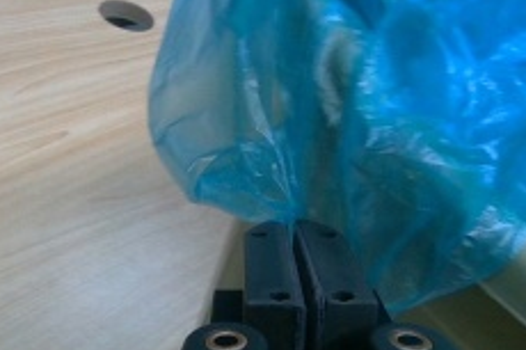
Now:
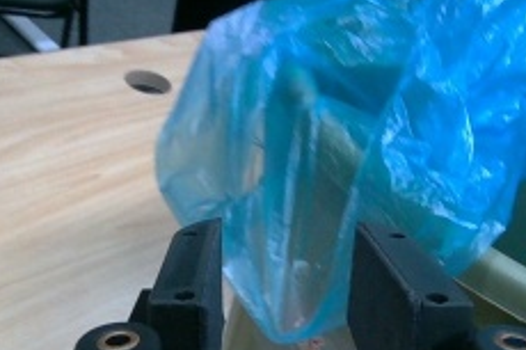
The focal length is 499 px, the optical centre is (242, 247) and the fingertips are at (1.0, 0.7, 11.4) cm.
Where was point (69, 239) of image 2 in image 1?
[30, 216]
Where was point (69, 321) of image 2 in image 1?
[31, 323]
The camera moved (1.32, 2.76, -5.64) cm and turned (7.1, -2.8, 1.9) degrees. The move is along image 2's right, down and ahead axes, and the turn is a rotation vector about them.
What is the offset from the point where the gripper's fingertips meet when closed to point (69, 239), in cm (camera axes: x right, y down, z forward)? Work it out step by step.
Match in image 1: (30, 216)
Lens distortion: small
Corrected for the turn = (30, 216) rotated by (-7.1, 2.8, -1.9) degrees = (58, 284)
Parallax in y = 284 − 239 = 45 px
Pixels from centre = 284 − 247 = 37 px
Depth = (focal length × move down − pixels from centre × move ahead) ÷ parallax = (499 × 2.76 − 37 × (-5.64)) ÷ 45 = (1377.24 − (-208.68)) ÷ 45 = 1585.92 ÷ 45 = 35.2 cm
Right of the camera = (x − centre x) × depth ÷ focal length = (69 − 242) × 35.2 ÷ 499 = -12.2 cm
Down from the camera = (y − centre y) × depth ÷ focal length = (239 − 247) × 35.2 ÷ 499 = -0.6 cm
Offset = (right, down, depth) − fingertips = (-12.2, -0.6, 35.2) − (1.0, 0.7, 11.4) = (-13.2, -1.3, 23.8) cm
Is that point where the fingertips would close? no
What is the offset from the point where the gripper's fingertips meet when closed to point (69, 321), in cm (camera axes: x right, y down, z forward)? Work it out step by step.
Match in image 1: (31, 323)
Lens distortion: small
Corrected for the turn = (31, 323) rotated by (-7.1, 2.8, -1.9) degrees = (57, 392)
Parallax in y = 392 − 321 = 71 px
Pixels from centre = 392 − 247 = 145 px
Depth = (focal length × move down − pixels from centre × move ahead) ÷ parallax = (499 × 2.76 − 145 × (-5.64)) ÷ 71 = (1377.24 − (-817.8)) ÷ 71 = 2195.04 ÷ 71 = 30.9 cm
Right of the camera = (x − centre x) × depth ÷ focal length = (69 − 242) × 30.9 ÷ 499 = -10.7 cm
Down from the camera = (y − centre y) × depth ÷ focal length = (321 − 247) × 30.9 ÷ 499 = 4.6 cm
Offset = (right, down, depth) − fingertips = (-10.7, 4.6, 30.9) − (1.0, 0.7, 11.4) = (-11.7, 3.9, 19.5) cm
Is that point where the fingertips would close? no
